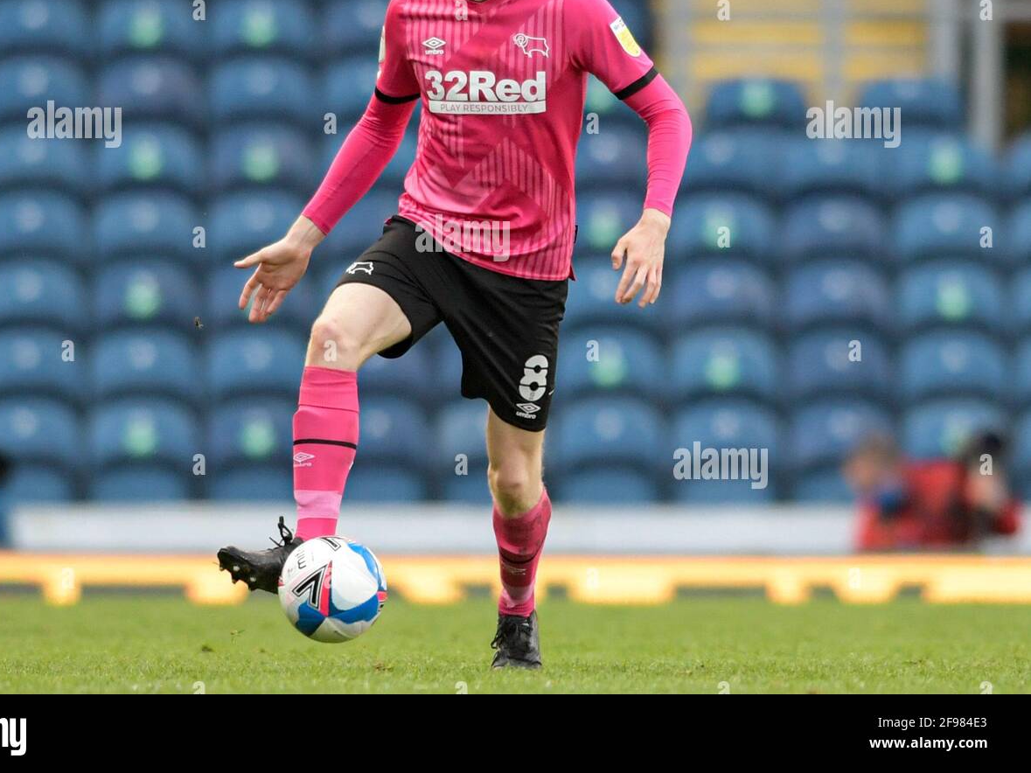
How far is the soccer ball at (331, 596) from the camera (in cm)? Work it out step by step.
Opposite edges: (277, 590), (387, 590)
True size ≈ 23.5 cm
Size in the image = 387 - 277 = 110 px
Focal length ≈ 1970 px
Depth = focal length · true size / size in the image = 1970 · 23.5 / 110 = 420.9 cm
